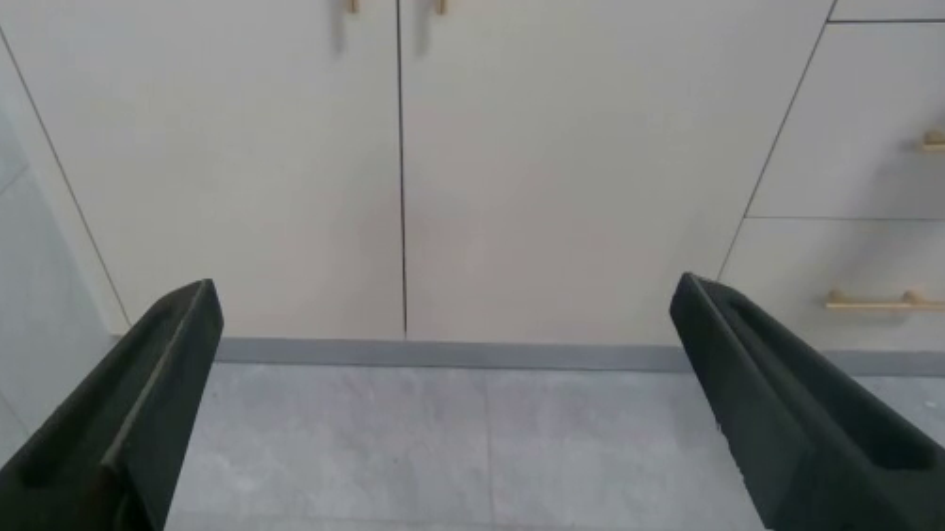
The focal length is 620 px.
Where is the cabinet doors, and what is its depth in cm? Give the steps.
Location: (560, 147)
Edge pixels: (405, 160), (765, 160)
Apparent size = 765 - 405 = 360 px
Actual size ≈ 41.8 cm
Distance = focal length * actual size / apparent size = 620 * 41.8 / 360 = 72.0 cm
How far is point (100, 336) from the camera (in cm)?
90.3
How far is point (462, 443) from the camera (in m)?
0.941
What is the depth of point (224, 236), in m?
0.808
